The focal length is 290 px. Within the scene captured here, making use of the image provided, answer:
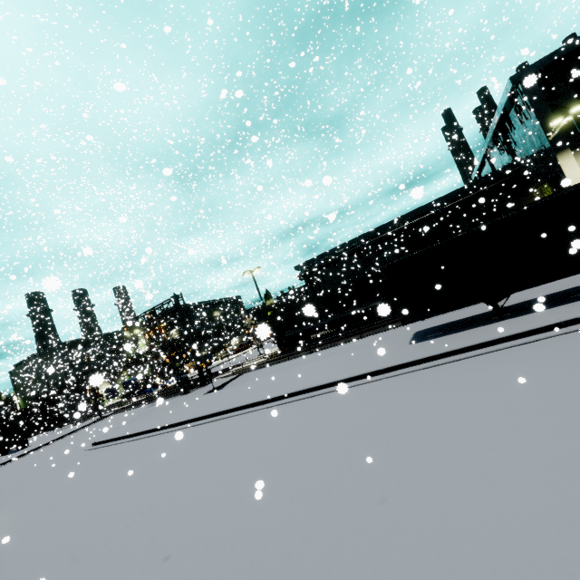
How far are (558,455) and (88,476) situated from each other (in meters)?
15.7

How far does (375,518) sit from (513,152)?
42.8 metres

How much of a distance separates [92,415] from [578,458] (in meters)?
52.7

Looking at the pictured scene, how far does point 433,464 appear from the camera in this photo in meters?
4.88

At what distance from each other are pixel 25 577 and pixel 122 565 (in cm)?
288

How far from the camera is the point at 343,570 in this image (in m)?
3.58

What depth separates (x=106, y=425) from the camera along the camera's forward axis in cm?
2711

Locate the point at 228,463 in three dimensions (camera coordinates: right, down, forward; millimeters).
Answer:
(-1707, 4844, 8094)

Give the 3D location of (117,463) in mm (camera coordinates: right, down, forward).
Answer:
(-7414, 7452, 12453)

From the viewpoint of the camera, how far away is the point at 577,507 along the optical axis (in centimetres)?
327

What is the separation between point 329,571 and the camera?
11.9ft

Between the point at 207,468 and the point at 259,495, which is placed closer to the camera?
the point at 259,495

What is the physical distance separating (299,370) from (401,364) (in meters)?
7.33

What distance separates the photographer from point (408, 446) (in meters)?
5.68

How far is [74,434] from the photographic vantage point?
29.5m

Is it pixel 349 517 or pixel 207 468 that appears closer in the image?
pixel 349 517

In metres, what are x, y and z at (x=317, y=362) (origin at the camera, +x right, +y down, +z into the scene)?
(1.59, 4.20, 16.69)

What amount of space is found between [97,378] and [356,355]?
12625 millimetres

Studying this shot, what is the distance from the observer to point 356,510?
14.7 feet

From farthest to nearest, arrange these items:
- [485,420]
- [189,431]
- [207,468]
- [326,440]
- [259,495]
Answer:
[189,431] > [207,468] > [326,440] > [485,420] > [259,495]

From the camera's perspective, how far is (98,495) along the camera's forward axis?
31.1ft

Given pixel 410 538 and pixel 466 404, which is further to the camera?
pixel 466 404

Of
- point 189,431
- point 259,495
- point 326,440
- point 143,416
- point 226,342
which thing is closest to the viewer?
point 259,495
